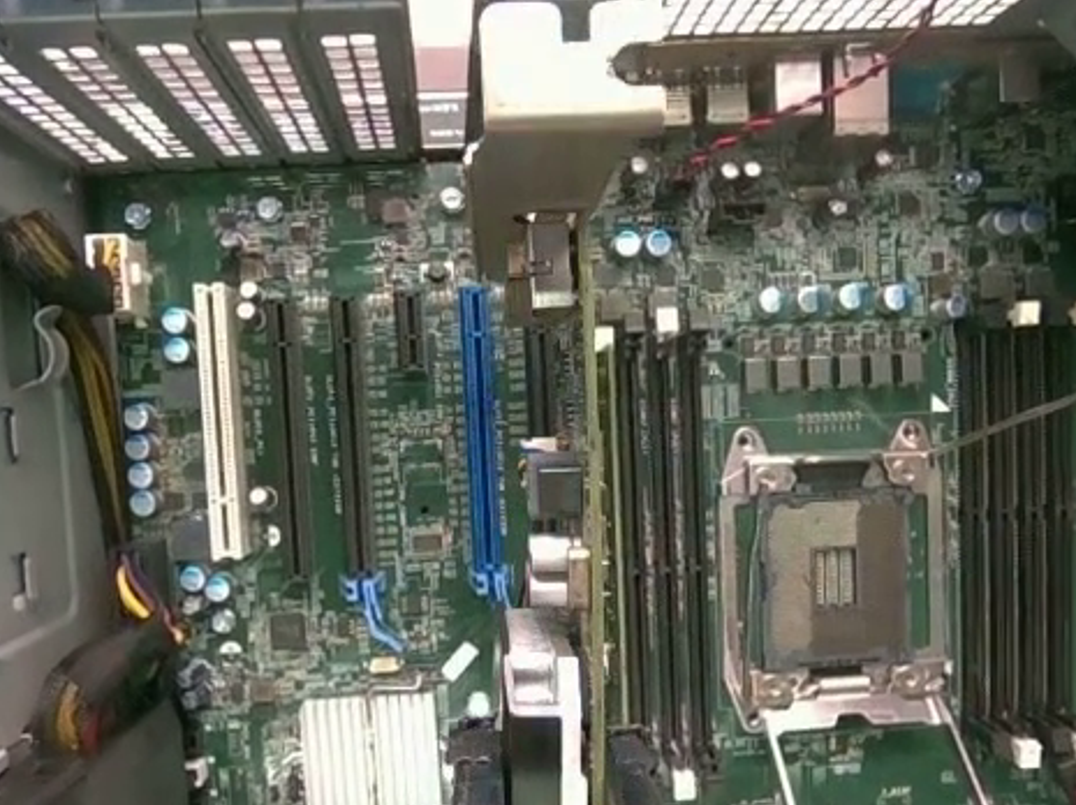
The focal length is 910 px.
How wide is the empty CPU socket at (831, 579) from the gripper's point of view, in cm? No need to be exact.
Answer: 5 cm
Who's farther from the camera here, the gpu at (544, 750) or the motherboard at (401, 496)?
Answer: The motherboard
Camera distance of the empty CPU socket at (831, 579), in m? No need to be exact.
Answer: 0.31 m
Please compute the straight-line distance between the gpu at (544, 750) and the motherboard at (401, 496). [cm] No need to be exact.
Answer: 17 cm
